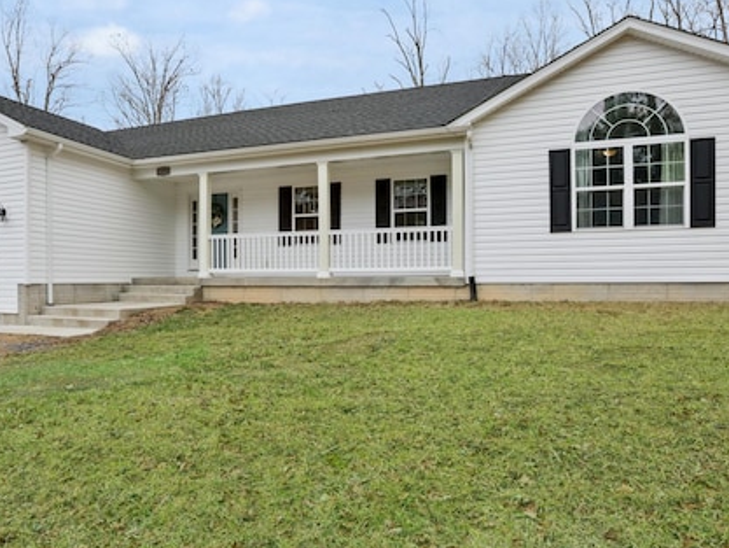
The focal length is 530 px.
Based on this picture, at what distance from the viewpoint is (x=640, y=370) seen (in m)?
4.77

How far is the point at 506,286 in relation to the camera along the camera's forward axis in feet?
31.7

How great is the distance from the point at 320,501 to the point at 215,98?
2569 centimetres

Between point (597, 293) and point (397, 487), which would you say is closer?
point (397, 487)

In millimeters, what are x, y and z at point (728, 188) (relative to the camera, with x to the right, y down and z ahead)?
(5530, -1337, 8736)

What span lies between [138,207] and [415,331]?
8.25 metres

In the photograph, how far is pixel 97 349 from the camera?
6734mm

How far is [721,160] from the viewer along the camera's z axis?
8731 mm

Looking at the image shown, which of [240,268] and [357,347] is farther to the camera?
[240,268]

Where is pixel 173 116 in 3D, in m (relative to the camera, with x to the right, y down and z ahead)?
(-9.43, -7.76, 25.22)

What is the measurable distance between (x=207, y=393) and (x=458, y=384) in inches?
81.7

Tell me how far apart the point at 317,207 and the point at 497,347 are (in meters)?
7.16

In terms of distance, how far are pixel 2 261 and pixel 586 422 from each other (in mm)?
10311

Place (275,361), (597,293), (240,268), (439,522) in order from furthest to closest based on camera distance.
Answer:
(240,268) → (597,293) → (275,361) → (439,522)

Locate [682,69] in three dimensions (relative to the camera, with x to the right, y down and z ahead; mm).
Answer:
(4977, -3250, 8834)

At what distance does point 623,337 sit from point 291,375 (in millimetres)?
3666

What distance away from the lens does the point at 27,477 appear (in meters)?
3.05

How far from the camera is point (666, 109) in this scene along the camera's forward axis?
29.3 feet

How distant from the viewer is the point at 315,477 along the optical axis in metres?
3.01

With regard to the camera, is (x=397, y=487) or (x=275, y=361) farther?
(x=275, y=361)

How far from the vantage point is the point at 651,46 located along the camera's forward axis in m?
8.95

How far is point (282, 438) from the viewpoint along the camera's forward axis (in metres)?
3.48

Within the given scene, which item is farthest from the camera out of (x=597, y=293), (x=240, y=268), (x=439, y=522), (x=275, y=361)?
(x=240, y=268)
